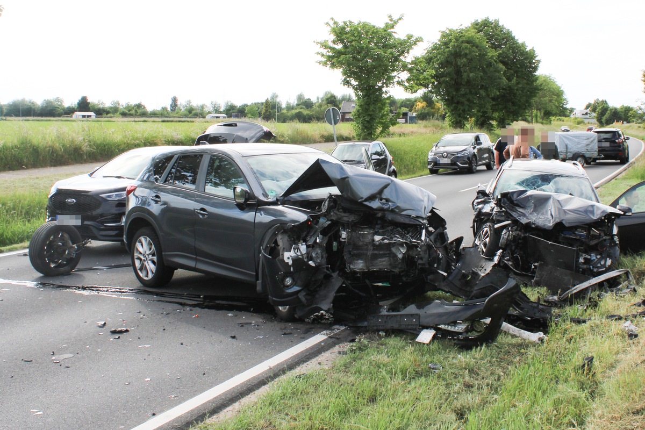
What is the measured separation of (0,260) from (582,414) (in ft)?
30.4

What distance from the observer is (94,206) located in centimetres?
902

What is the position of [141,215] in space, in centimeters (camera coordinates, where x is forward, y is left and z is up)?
(702, 234, -1)

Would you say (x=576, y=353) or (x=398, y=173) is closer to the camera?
(x=576, y=353)

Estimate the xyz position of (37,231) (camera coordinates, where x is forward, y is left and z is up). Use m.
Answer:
(7.92, 4.16, -0.25)

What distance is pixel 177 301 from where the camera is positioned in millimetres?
6383

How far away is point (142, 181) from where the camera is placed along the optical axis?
7.33 meters

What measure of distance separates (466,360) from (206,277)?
14.0ft

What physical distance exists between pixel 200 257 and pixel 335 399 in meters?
3.13

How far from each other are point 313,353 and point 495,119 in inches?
2436

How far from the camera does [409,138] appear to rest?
33781mm

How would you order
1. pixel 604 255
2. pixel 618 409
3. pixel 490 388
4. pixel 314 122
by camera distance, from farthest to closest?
pixel 314 122, pixel 604 255, pixel 490 388, pixel 618 409

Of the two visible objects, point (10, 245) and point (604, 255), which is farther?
point (10, 245)

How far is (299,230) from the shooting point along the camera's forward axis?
5266 millimetres

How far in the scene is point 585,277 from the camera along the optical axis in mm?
5797

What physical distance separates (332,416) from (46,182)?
662 inches

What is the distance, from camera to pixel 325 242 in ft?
17.3

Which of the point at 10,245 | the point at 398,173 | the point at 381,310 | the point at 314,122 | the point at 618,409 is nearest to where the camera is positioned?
the point at 618,409

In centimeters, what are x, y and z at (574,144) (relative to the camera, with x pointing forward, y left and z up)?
(2911, -1352, 380)

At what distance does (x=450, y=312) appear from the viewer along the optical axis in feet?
15.3

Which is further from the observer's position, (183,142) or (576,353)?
(183,142)

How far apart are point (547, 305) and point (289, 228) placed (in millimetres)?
2731

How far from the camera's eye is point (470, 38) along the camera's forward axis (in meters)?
50.1
